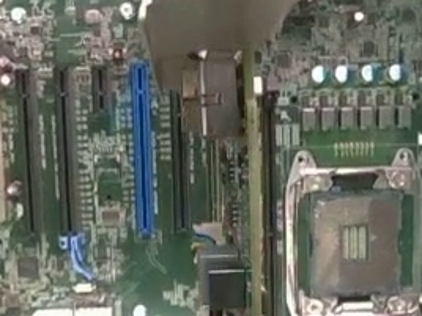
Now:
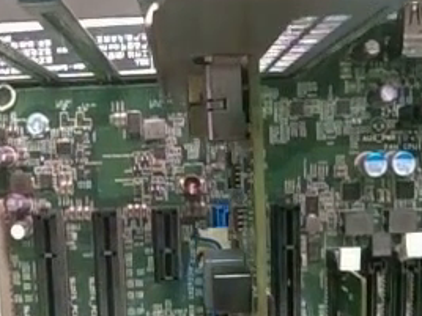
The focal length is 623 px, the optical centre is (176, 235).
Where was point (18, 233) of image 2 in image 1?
[5, 80]
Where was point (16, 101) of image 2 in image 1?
out of view
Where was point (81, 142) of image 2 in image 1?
[46, 26]
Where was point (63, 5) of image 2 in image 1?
out of view
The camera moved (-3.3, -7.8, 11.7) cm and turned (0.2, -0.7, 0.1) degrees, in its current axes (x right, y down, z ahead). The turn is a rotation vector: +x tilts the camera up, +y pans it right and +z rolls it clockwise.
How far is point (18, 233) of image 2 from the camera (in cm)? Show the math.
Same point in image 1: (5, 80)
Lens distortion: small
With the camera's turn undone = (5, 80) rotated by (-0.2, 0.7, -0.1) degrees = (13, 83)
Disparity in y = 83 - 233 = -150 px
Pixels from centre = 83 - 235 = -152 px
Depth = (focal length * move down - pixels from centre * move ahead) / disparity = (623 * (-7.8) - (-152) * 11.7) / (-150) = (-4859.4 - (-1778.4)) / (-150) = -3081 / (-150) = 20.5 cm
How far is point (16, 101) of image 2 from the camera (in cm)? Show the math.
Same point in image 1: out of view, so can't triangulate
Estimated depth ~ 21.2 cm
